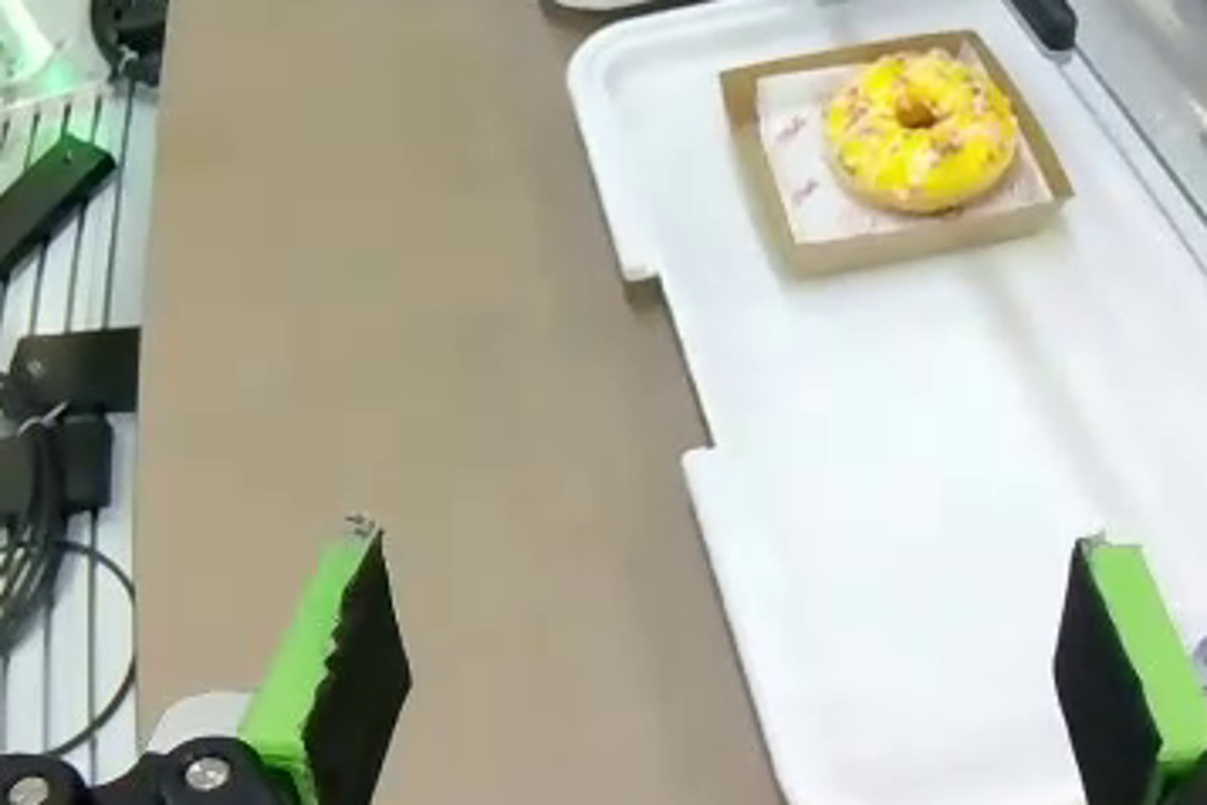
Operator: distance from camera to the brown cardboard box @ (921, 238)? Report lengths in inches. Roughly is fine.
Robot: Roughly 22 in from the viewpoint.
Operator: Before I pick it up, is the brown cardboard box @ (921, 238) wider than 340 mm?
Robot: no
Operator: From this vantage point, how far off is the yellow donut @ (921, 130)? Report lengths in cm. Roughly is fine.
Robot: About 58 cm.
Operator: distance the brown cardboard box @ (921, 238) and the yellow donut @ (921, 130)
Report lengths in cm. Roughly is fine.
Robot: About 5 cm.
